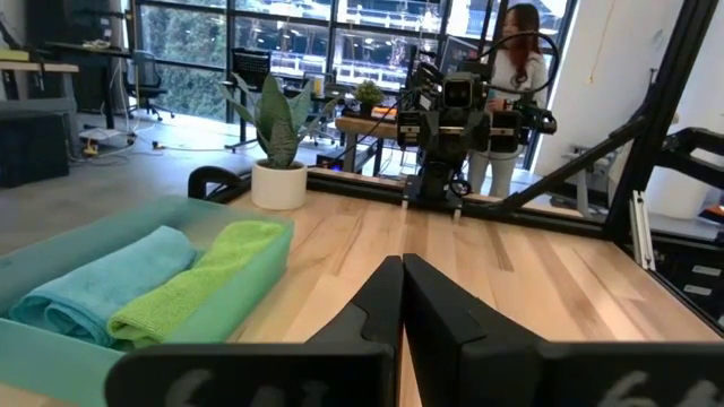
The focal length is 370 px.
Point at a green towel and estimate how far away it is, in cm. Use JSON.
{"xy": [149, 318], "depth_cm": 29.1}
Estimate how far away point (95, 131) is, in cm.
378.8
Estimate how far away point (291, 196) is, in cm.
67.6
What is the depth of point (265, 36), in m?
3.989
